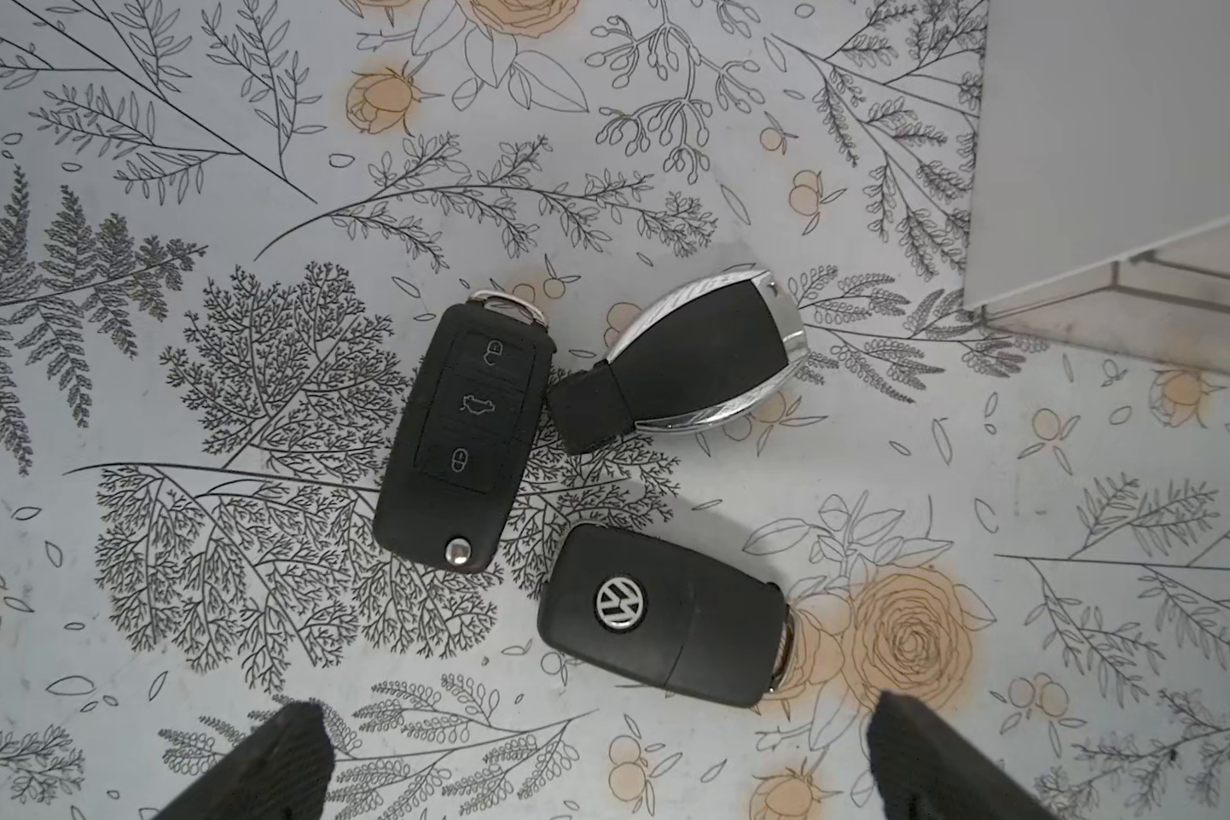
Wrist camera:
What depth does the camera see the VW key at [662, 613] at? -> 14.6 centimeters or so.
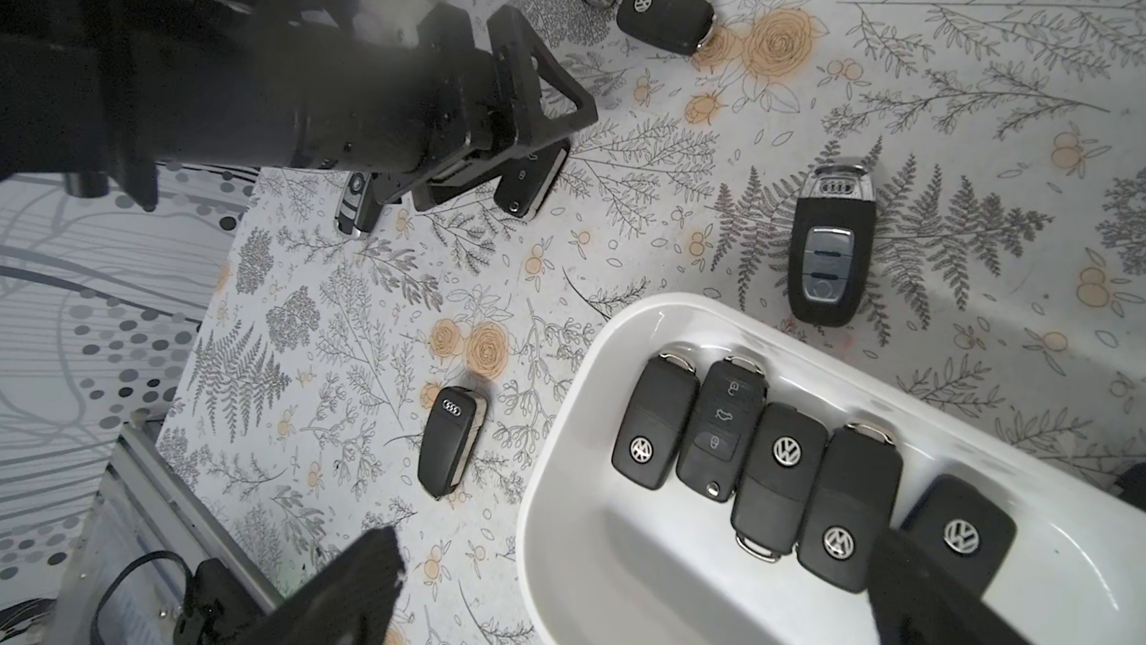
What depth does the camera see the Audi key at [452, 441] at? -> 31.7 centimeters or so.
